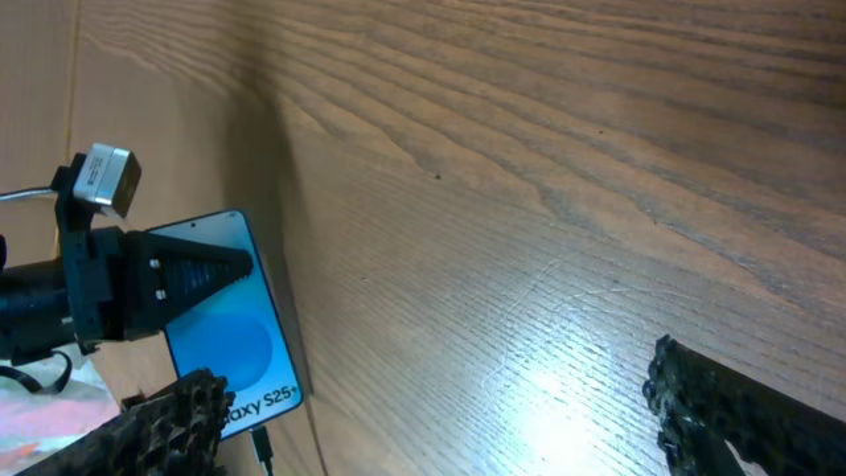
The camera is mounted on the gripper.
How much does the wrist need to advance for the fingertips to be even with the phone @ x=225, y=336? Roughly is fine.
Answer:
approximately 17 centimeters
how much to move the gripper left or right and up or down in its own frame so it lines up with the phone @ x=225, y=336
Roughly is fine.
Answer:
left 14 centimeters, down 12 centimeters
